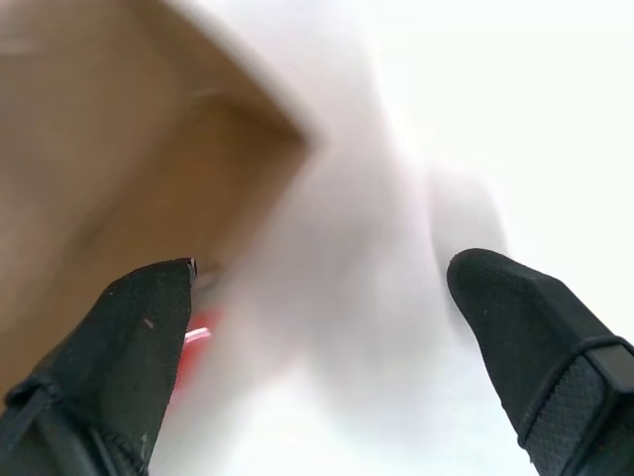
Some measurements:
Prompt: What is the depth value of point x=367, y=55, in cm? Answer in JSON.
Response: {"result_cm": 14}

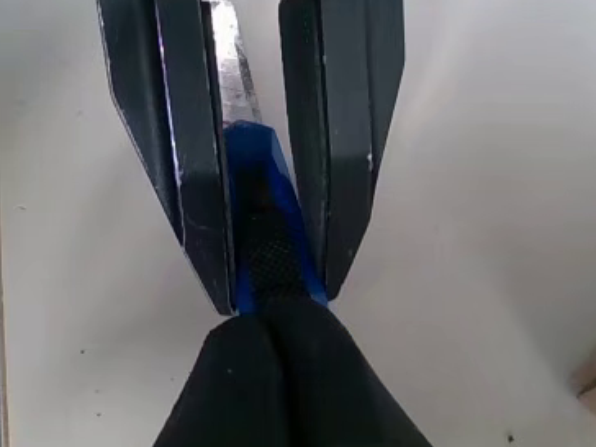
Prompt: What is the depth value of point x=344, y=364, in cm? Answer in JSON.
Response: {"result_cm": 7}

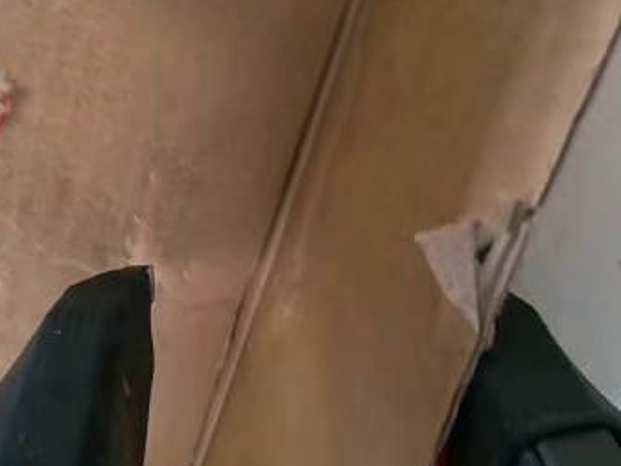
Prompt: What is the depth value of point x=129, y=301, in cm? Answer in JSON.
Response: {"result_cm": 8}

